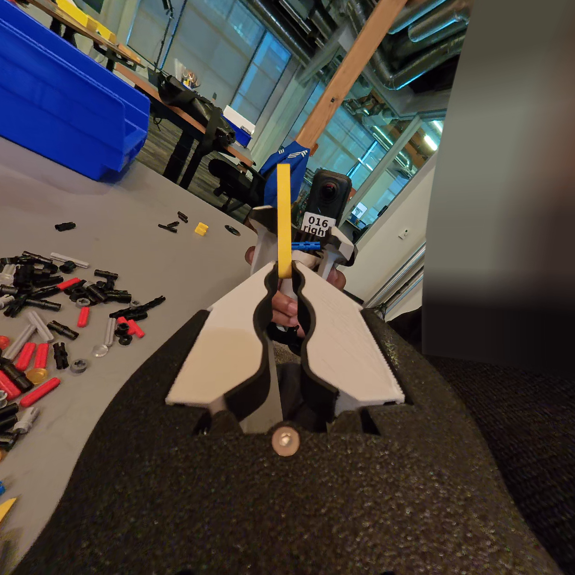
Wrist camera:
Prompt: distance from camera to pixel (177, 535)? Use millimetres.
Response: 40

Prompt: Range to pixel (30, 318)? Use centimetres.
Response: 14.3

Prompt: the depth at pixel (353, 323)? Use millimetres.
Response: 89

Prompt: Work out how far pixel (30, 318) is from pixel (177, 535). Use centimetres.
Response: 17.1

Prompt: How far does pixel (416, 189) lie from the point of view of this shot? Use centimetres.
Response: 271.6

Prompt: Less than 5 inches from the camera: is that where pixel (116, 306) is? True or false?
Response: false

